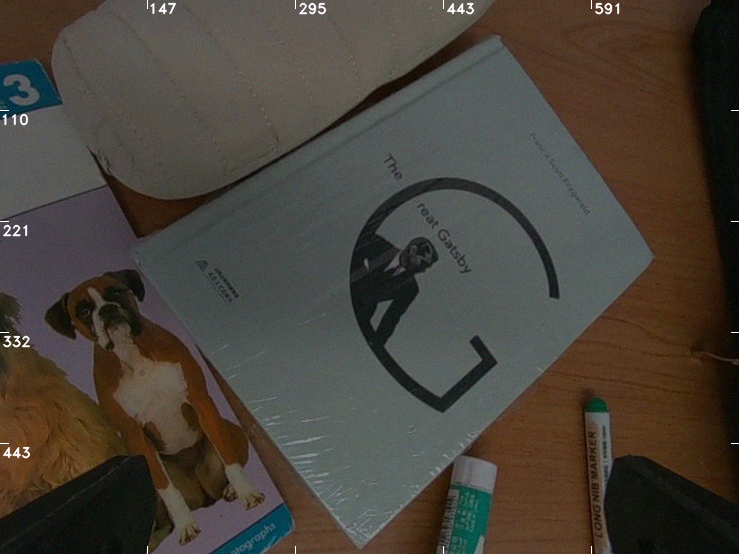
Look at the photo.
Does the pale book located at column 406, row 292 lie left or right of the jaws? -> right
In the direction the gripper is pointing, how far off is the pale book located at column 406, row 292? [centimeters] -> about 13.2 centimeters
